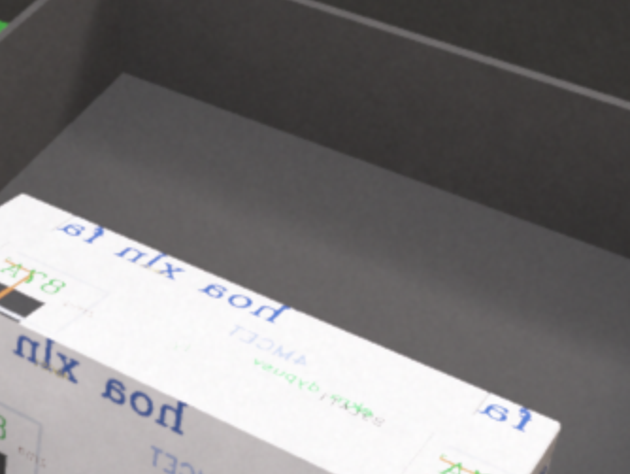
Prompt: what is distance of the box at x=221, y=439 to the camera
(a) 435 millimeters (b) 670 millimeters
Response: a

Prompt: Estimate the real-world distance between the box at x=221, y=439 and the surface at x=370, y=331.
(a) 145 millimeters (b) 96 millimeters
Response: a

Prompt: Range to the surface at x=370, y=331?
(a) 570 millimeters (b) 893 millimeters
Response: a

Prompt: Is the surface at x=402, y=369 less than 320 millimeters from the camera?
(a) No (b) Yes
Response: a

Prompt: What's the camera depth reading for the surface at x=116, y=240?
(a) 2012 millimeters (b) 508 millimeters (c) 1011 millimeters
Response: b

